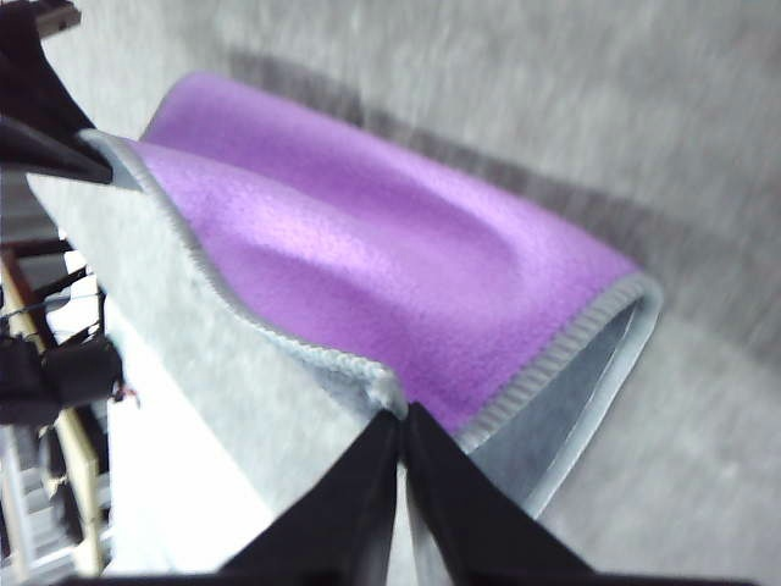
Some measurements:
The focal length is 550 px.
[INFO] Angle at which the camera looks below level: 40 deg
